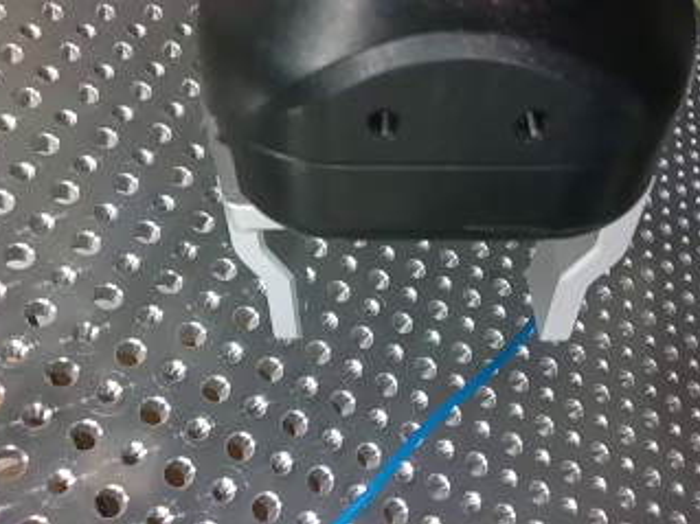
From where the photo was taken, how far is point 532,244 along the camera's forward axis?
31.5 cm

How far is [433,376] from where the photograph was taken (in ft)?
0.837

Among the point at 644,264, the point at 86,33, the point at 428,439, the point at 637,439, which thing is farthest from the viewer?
the point at 644,264

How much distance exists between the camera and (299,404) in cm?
22.3

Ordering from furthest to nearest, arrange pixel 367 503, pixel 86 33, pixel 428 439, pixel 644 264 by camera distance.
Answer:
pixel 644 264 > pixel 86 33 > pixel 428 439 > pixel 367 503

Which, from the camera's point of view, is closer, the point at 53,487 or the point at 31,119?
the point at 53,487

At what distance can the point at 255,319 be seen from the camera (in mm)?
233

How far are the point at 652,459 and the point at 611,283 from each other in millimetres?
88

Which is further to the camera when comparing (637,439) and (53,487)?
(637,439)

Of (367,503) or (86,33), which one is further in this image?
(86,33)

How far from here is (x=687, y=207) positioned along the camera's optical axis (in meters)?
0.397

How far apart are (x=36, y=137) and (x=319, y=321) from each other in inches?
4.51

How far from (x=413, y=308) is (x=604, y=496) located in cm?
10.7

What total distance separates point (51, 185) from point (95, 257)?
3.0cm

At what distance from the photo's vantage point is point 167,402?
0.673 ft

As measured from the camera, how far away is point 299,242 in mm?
256

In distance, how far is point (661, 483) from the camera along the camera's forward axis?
0.911ft

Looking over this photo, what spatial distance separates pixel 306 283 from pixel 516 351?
0.316ft

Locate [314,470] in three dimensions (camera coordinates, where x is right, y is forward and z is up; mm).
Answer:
(-11, 214, -67)

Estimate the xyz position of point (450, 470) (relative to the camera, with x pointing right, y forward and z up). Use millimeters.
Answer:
(36, 236, -75)

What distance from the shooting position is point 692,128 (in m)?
0.453

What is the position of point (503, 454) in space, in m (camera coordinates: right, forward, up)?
(0.058, 0.249, -0.073)

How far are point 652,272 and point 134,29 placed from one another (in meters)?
0.276
